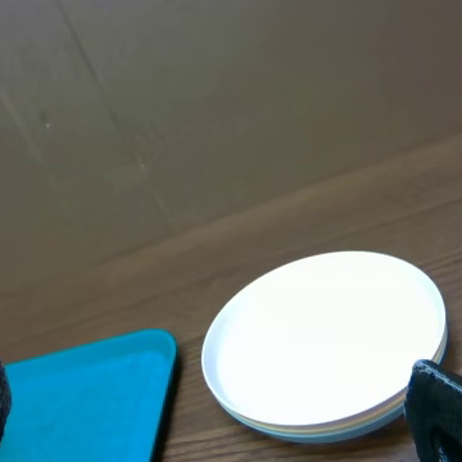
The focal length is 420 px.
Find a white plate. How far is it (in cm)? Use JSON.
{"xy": [321, 334], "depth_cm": 34.1}
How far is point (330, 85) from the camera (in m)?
0.548
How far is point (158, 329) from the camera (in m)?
0.457
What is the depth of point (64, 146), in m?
0.616
